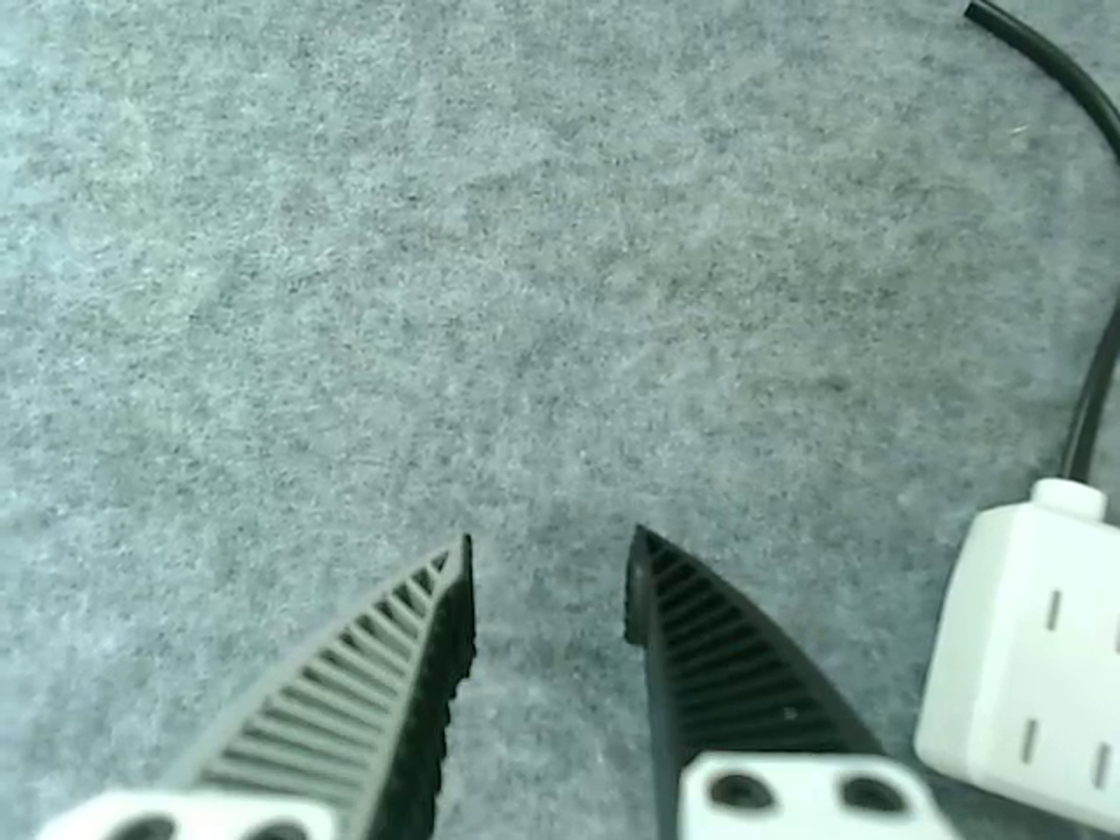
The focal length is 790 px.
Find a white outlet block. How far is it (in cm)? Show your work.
Location: (1031, 672)
Endpoints: (1016, 504), (1016, 800)
Size in the image = 800 − 504 = 296 px
Real size ≈ 4.8 cm
Depth = focal length × real size ÷ size in the image = 790 × 4.8 ÷ 296 = 12.8 cm
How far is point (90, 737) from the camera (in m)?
0.152
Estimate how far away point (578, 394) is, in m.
0.165
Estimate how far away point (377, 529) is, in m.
0.160
